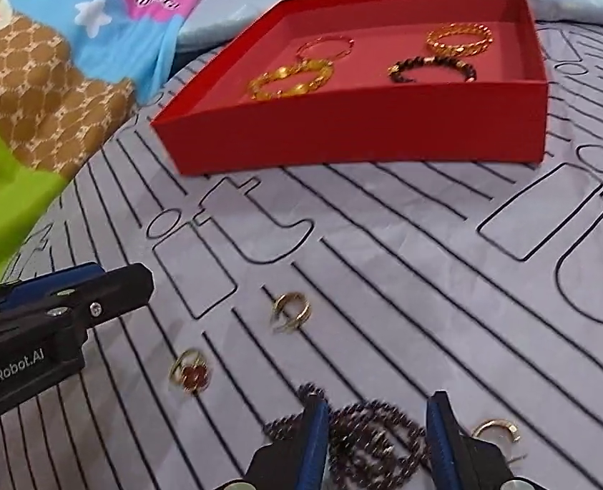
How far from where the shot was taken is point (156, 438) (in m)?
0.178

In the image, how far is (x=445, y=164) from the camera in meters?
0.234

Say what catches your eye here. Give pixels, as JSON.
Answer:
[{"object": "red-stone ring", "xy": [190, 374]}, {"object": "dark bead chain", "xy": [375, 456]}, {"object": "gold hoop", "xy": [494, 433]}]

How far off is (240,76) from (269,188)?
15.7 centimetres

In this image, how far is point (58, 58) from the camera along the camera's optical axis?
0.430 metres

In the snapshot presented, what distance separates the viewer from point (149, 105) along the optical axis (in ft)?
1.459

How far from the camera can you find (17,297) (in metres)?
0.168

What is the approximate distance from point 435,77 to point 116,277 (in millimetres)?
258

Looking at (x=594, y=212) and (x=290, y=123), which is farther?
(x=290, y=123)

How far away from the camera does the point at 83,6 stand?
18.15 inches

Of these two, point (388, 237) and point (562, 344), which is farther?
point (388, 237)

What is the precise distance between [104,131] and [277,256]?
328mm

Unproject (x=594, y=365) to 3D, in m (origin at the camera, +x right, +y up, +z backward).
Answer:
(0.108, -0.043, -0.135)

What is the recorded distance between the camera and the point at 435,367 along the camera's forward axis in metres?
0.159

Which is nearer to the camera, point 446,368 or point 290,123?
point 446,368

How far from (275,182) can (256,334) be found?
0.347ft

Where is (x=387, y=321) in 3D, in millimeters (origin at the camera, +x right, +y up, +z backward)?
(35, -32, -180)

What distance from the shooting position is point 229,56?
13.87 inches
